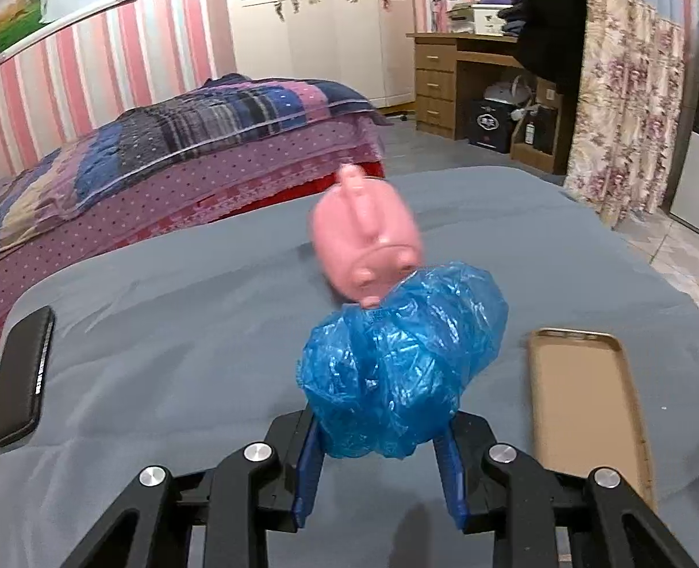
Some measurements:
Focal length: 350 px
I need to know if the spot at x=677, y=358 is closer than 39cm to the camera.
Yes
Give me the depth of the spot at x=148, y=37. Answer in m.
1.948m
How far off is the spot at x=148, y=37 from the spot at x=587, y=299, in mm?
3172mm
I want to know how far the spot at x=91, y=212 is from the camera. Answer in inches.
32.2in
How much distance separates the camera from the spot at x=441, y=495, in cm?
15.1cm
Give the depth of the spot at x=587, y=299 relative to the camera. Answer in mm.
241mm
